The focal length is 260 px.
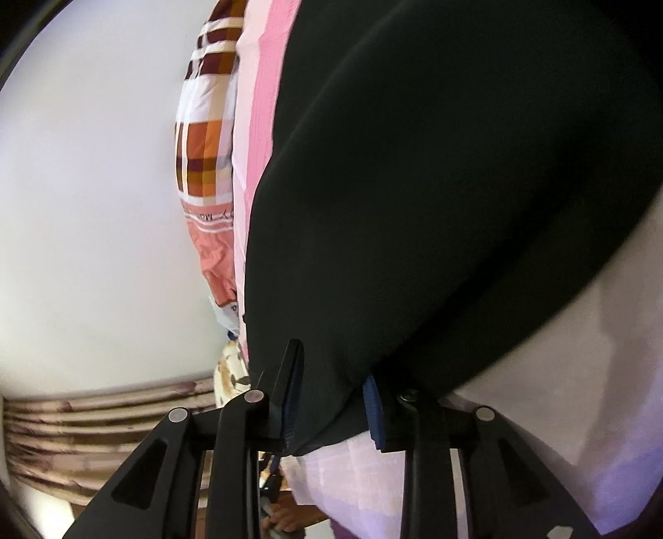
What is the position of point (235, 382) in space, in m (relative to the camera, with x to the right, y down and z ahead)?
(-0.338, 0.358, 0.815)

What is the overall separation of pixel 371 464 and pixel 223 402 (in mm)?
975

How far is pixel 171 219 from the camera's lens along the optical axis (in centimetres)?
63.8

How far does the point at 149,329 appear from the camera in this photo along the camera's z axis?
2.777ft

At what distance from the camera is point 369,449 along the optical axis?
150mm

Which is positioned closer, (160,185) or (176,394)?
(160,185)

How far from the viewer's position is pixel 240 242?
1.683 ft

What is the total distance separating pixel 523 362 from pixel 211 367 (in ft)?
4.608

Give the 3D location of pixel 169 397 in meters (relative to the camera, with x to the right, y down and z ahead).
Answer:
(-0.885, 0.637, 1.094)

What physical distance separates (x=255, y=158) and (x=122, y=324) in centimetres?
92.8

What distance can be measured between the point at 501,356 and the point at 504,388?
0.043 ft

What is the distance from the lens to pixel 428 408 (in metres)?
0.071

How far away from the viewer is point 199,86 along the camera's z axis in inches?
13.68

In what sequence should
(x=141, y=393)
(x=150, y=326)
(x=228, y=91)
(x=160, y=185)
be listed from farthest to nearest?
(x=141, y=393), (x=150, y=326), (x=160, y=185), (x=228, y=91)

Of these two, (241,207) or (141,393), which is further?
(141,393)

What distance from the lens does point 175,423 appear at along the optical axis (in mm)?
62

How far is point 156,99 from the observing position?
1.276ft
